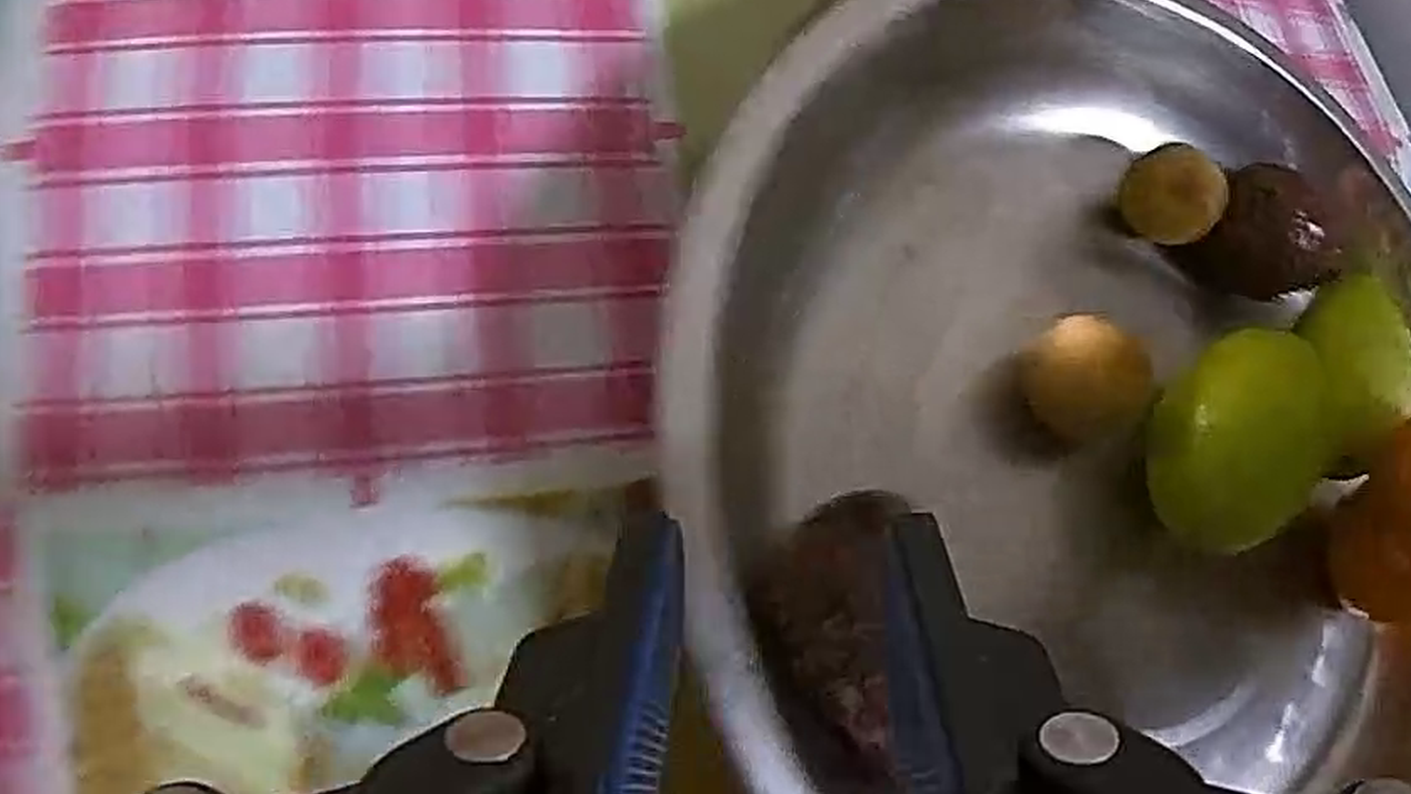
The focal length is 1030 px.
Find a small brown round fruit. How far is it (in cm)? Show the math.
Position in the image: (1088, 374)
Opposite edges: (1033, 425), (1137, 339)
Apparent size = √((1137 − 1033)² + (425 − 339)²) = 135 px
Actual size ≈ 2.8 cm
Distance from the camera = focal length × actual size ÷ apparent size = 1030 × 2.8 ÷ 135 = 21.4 cm
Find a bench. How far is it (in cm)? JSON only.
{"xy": [328, 96], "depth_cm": 17.9}
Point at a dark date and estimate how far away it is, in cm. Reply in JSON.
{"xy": [826, 633], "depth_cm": 15.3}
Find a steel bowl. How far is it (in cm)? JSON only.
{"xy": [735, 164], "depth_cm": 17.0}
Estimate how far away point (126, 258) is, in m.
0.156
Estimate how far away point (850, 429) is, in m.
0.194
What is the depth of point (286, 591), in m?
0.148
